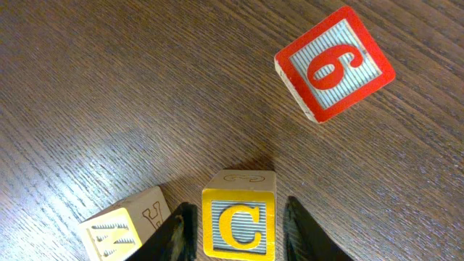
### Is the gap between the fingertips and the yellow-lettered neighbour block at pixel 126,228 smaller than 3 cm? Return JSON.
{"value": false}

